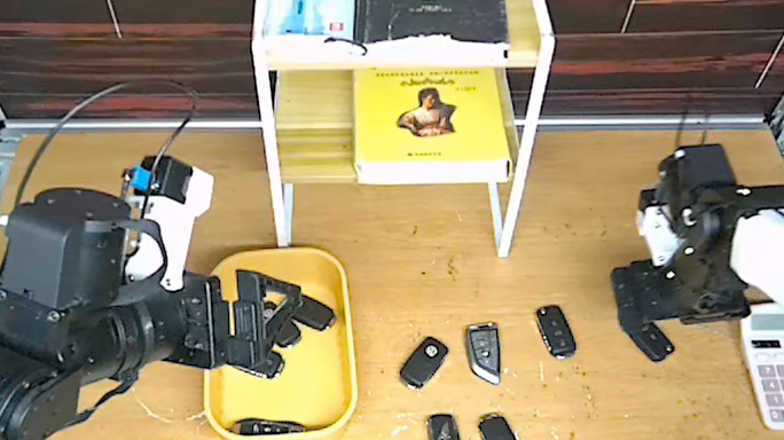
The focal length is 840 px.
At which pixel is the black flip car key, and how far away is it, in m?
(422, 363), 0.981 m
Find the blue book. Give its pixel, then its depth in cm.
(320, 4), 86.4 cm
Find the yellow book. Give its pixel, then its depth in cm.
(415, 123), 96.8 cm
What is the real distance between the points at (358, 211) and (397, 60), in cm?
35.7
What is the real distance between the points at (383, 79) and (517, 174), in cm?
20.1
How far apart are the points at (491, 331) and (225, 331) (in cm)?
49.2
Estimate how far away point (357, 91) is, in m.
1.011
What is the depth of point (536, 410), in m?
0.957
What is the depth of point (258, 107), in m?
0.874
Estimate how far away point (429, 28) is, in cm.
82.7
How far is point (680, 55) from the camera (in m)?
1.186
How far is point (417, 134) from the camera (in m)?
0.958
